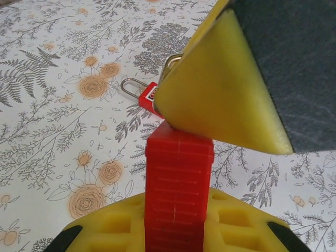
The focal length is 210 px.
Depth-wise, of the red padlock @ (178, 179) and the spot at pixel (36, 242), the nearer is the red padlock @ (178, 179).
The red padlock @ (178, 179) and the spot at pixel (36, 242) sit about 22.6 centimeters from each other.
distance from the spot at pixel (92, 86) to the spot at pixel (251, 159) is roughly 25.8 centimeters
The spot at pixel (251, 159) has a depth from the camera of 28.0 centimeters.
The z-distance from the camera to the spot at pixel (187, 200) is 6.3 centimeters.
